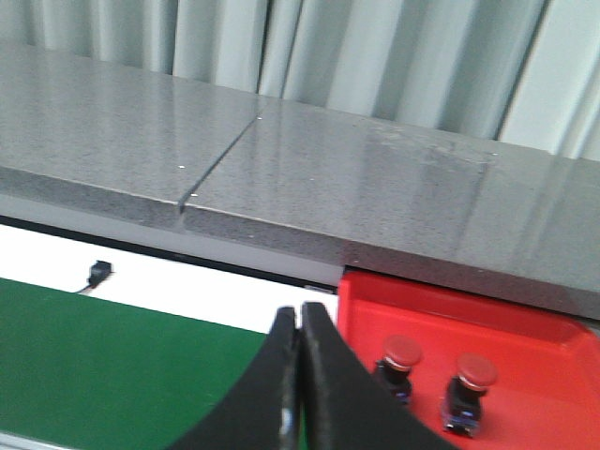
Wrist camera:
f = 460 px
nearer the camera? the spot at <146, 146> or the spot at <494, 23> It's the spot at <146, 146>.
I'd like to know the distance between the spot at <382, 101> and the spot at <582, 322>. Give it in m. Somewhere around 0.702 meters.
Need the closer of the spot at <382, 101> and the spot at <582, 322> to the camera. Pretty sure it's the spot at <582, 322>.
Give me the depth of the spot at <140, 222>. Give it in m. Its depth is about 0.612 meters.
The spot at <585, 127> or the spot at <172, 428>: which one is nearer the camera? The spot at <172, 428> is nearer the lens.
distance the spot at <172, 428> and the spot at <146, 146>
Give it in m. About 0.491 meters, straight-line.
